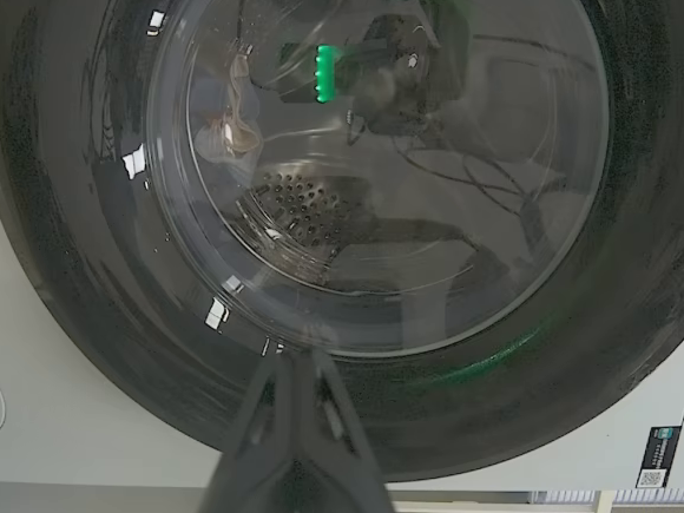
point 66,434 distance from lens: 47.2 centimeters
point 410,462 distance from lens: 39.9 centimeters
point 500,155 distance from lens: 36.3 centimeters
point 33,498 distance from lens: 67.9 centimeters
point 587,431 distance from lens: 43.9 centimeters
